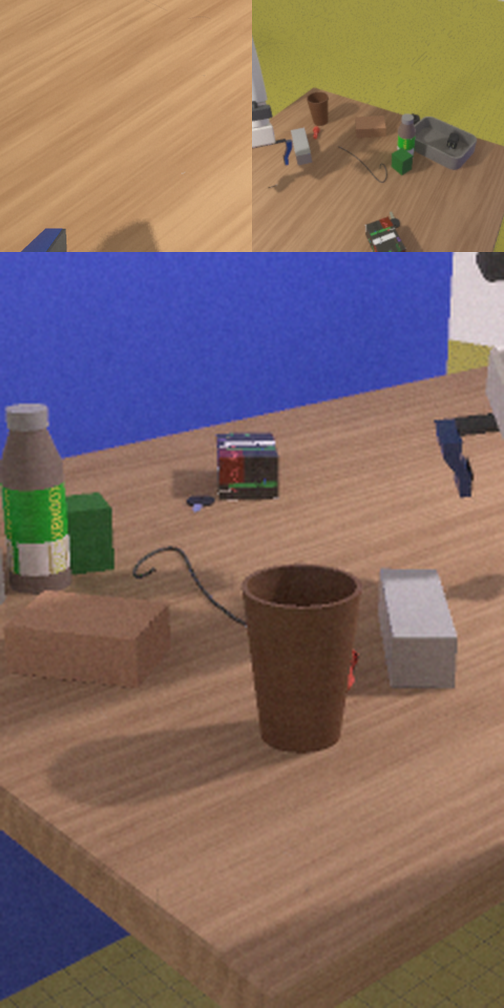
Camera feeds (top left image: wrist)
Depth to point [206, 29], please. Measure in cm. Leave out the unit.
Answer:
25
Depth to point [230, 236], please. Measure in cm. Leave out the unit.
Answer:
21
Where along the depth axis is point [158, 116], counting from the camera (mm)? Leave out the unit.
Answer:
236
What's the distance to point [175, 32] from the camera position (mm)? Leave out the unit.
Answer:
253
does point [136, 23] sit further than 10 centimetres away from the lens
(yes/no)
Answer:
Yes.
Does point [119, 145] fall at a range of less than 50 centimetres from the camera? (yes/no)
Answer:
Yes.
